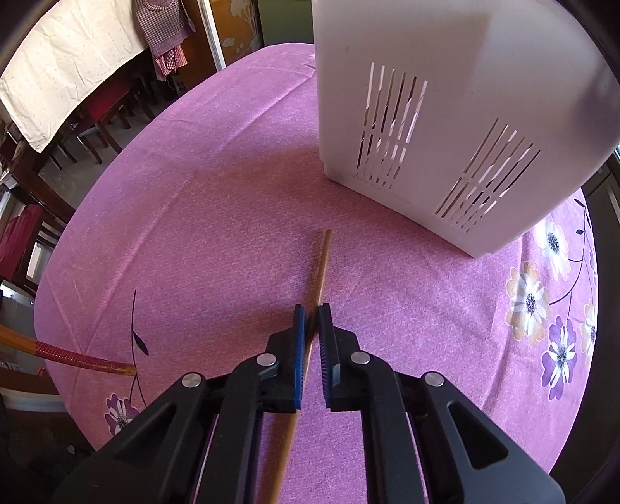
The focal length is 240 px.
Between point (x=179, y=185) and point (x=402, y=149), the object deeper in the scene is point (x=179, y=185).
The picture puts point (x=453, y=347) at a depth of 0.117 m.
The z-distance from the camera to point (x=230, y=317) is 0.131 m.
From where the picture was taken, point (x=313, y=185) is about 0.163 m away.
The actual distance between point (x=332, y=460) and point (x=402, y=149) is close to 0.169 m.
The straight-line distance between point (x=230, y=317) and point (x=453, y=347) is 0.135 m.
